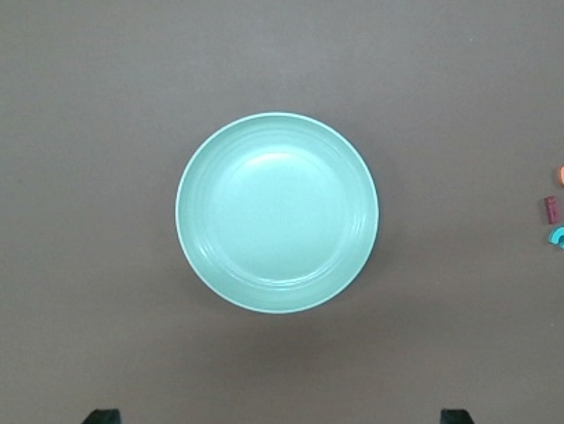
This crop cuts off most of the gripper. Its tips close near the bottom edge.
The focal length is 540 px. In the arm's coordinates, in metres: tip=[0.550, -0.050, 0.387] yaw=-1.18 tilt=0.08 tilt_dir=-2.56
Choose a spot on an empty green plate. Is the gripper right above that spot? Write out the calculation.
Empty green plate: at (276, 214)
Going straight down, the gripper lands at: (300, 215)
Offset right in the image ~ -0.024 m
Offset up in the image ~ 0.002 m
Image right, in the arm's axes = (cos(yaw), sin(yaw)) = (cos(-1.18), sin(-1.18)) = (0.381, -0.925)
Image up, in the arm's axes = (-sin(yaw), cos(yaw)) = (0.925, 0.381)
Move = offset right * image right + offset up * image up = -0.024 * (0.381, -0.925) + 0.002 * (0.925, 0.381) = (-0.007, 0.023) m
Target = tip + move = (0.550, -0.050) + (-0.007, 0.023) = (0.543, -0.027) m
Length of the move = sqrt((-0.007)**2 + 0.023**2) = 0.024 m
Lined up (within 0.02 m)? 0.024 >= 0.02, so no
